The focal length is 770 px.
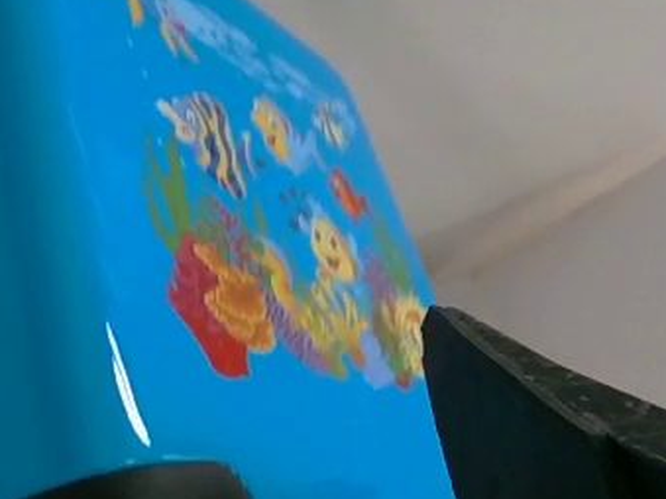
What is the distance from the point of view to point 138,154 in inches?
12.40

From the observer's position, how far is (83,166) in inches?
11.01

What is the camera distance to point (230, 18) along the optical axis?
469 millimetres

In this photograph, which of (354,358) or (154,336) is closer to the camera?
(154,336)

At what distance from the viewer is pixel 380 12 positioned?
2.461ft

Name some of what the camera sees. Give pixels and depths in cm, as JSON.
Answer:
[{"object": "luggage", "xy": [79, 189], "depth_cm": 27.3}]

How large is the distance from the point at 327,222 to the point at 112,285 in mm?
204

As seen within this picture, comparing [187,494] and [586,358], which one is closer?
[187,494]

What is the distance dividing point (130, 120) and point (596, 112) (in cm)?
70.4

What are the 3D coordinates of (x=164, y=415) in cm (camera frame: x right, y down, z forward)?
(-5.8, 5.6, 25.7)

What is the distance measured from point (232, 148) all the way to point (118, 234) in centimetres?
12.4

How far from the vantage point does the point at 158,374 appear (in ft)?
0.87

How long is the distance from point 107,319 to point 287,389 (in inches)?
4.13

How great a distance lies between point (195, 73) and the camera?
1.294 feet

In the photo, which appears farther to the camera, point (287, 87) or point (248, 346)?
point (287, 87)

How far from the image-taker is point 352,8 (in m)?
0.74

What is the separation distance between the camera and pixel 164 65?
368 millimetres

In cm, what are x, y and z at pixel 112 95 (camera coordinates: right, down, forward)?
(-9.4, -6.6, 31.8)
